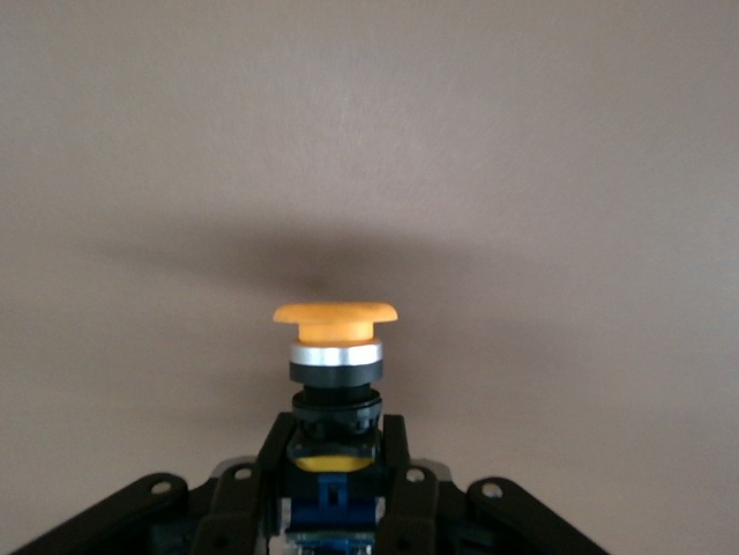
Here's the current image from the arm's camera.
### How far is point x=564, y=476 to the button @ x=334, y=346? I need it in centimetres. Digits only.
21.4

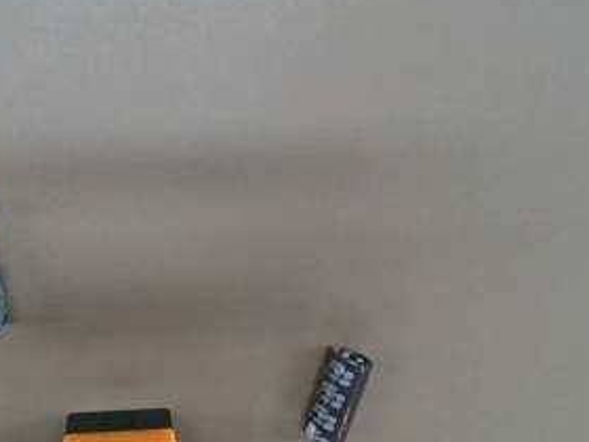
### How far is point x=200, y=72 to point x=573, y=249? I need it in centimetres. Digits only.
28.5

